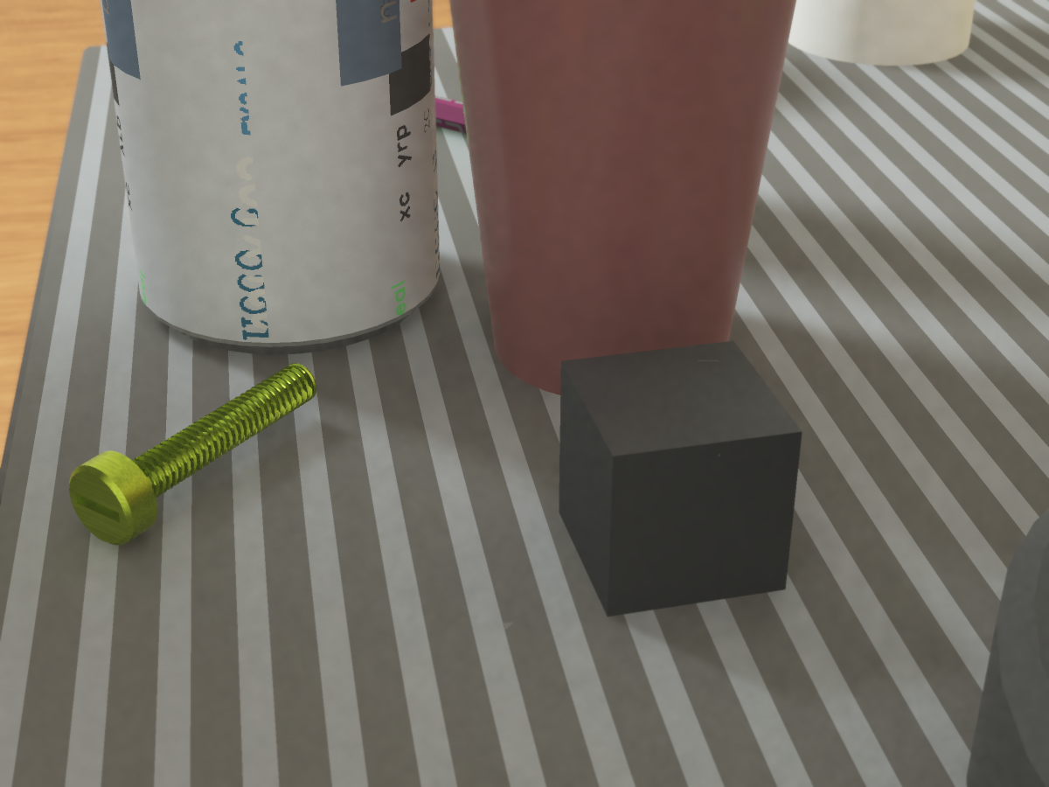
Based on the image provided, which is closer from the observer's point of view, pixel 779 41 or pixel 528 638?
pixel 528 638

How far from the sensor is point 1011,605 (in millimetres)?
203

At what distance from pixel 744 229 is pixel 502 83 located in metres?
0.057

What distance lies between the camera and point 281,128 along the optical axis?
29.9 cm

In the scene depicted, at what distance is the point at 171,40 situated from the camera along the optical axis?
0.293 m

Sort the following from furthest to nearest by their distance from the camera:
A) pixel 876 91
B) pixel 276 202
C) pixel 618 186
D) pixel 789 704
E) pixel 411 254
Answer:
pixel 876 91, pixel 411 254, pixel 276 202, pixel 618 186, pixel 789 704

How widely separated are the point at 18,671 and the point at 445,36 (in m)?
0.321

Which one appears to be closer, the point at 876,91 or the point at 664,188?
the point at 664,188

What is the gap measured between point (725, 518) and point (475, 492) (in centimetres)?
5.4

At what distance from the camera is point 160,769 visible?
0.222 meters

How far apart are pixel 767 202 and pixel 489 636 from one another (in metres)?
0.185

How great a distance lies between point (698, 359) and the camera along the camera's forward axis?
0.263m

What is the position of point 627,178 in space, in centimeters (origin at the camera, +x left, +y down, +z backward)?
(-1.8, -3.8, -28.2)

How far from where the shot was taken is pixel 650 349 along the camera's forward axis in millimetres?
305

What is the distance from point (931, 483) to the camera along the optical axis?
0.940 feet

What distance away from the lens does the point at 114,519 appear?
26.4 centimetres

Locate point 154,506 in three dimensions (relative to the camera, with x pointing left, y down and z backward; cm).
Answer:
(6.2, 1.9, -26.6)

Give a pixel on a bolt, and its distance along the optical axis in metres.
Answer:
[135, 485], 0.263 metres
